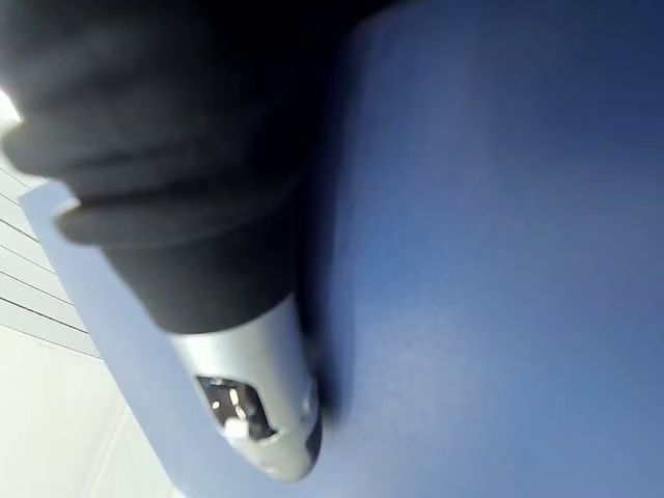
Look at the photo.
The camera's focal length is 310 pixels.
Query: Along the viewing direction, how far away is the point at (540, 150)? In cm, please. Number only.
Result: 6.3
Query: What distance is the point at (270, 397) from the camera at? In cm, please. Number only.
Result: 6.5
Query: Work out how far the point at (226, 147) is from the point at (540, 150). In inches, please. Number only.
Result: 2.4
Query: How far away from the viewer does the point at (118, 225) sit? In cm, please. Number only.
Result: 5.0
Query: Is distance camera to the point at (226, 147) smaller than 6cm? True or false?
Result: True.
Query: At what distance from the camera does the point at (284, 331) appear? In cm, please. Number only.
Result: 6.2
